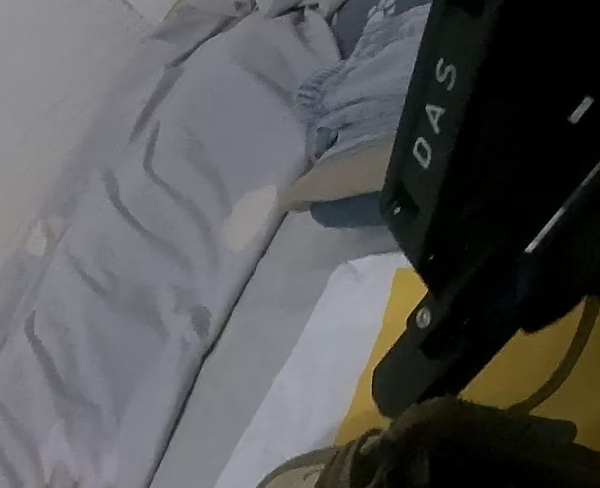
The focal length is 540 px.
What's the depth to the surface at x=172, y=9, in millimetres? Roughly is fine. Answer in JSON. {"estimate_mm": 1306}
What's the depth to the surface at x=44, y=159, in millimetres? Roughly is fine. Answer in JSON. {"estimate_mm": 1225}
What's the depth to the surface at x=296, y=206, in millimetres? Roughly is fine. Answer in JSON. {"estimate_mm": 476}
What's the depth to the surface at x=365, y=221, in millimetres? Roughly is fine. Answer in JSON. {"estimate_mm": 417}
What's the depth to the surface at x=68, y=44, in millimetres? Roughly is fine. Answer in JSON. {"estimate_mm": 1305}
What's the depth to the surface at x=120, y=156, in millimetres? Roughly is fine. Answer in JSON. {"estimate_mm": 933}
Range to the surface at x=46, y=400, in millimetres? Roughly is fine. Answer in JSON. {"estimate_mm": 675}
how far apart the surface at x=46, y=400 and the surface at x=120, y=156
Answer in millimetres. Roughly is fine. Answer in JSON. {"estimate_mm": 446}
